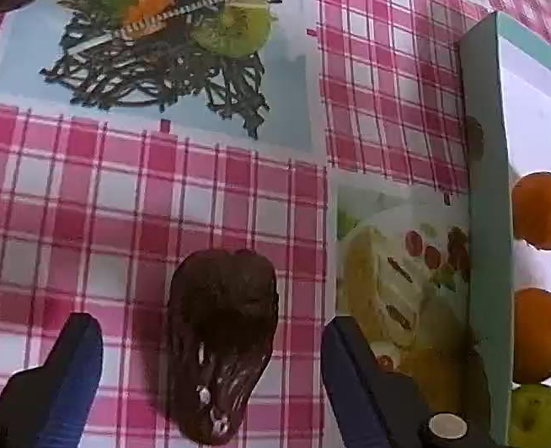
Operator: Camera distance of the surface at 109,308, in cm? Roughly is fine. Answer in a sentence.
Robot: In this image, the depth of the surface at 109,308 is roughly 14 centimeters.
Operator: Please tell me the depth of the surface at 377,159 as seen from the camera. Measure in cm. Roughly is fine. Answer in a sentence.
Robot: Along the camera's viewing axis, the surface at 377,159 is 20 centimeters out.
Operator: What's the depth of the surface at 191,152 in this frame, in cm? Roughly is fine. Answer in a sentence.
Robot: In camera coordinates, the surface at 191,152 has a depth of 17 centimeters.
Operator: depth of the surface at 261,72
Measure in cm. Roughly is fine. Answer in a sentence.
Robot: The surface at 261,72 has a depth from the camera of 19 centimeters.
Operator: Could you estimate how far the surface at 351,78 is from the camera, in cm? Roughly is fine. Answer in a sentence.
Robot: Judging by eye, the surface at 351,78 is 21 centimeters from the camera.
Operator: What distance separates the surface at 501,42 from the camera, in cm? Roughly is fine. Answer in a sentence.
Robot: Along the camera's viewing axis, the surface at 501,42 is 24 centimeters out.
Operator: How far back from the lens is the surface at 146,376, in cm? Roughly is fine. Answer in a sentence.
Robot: The distance between the lens and the surface at 146,376 is 14 centimeters.
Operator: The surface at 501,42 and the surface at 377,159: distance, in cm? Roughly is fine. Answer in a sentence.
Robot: In the real scene, the surface at 501,42 and the surface at 377,159 are separated by 11 centimeters, point to point.
